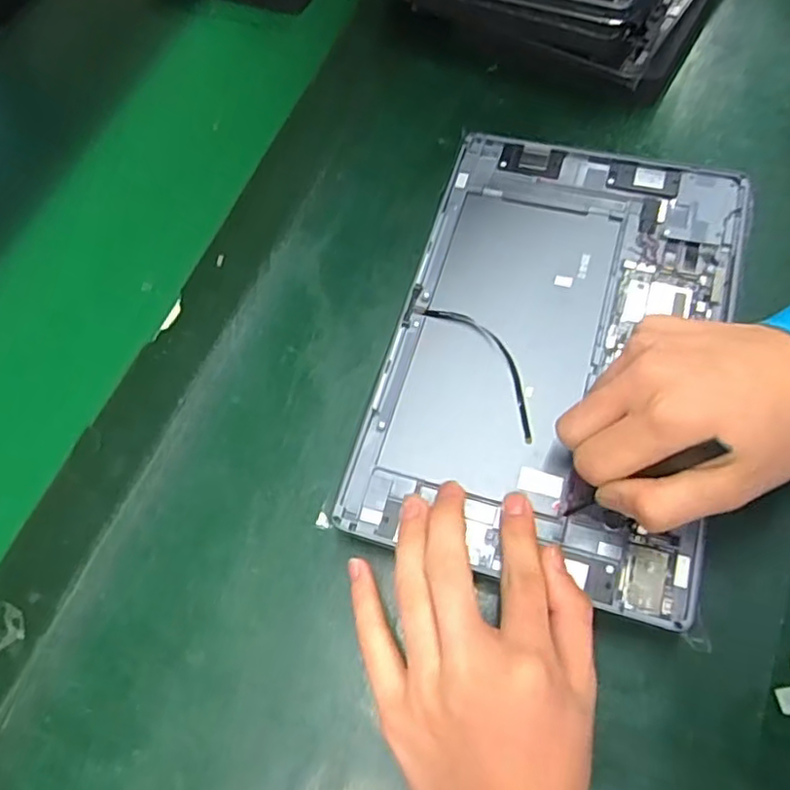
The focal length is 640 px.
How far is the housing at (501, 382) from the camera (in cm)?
33.4
